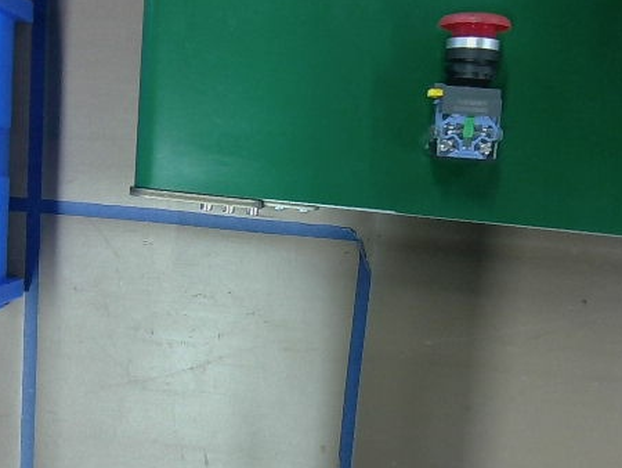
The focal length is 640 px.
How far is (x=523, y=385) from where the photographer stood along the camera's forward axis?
467mm

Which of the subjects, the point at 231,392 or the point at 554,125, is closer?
the point at 554,125

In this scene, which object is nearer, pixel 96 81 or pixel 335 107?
pixel 335 107

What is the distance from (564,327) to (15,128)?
0.417 meters

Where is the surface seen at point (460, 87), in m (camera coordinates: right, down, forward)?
(0.084, -0.081, 0.362)

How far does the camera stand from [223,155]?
0.386 meters

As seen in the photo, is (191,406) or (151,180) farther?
(191,406)

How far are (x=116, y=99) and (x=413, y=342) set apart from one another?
0.273m

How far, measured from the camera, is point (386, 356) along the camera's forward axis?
1.534 ft

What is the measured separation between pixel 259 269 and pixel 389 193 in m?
0.126

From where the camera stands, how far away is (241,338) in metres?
0.469

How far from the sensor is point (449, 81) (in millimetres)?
378

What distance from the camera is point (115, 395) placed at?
47.6 cm

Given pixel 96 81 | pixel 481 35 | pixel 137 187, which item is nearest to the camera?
pixel 481 35

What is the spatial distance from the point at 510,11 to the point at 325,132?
127 mm

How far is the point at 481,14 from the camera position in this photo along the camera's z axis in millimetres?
368

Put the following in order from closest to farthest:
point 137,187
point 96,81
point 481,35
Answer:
point 481,35, point 137,187, point 96,81

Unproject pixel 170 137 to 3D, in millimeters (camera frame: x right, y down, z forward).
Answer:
(-83, -57, 386)

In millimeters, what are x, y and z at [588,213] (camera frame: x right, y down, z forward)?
(167, -12, 384)

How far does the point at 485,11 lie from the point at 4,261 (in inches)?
14.26

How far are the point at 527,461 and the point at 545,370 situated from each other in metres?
0.072

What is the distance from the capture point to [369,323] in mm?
465

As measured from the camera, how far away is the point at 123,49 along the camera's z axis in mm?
452
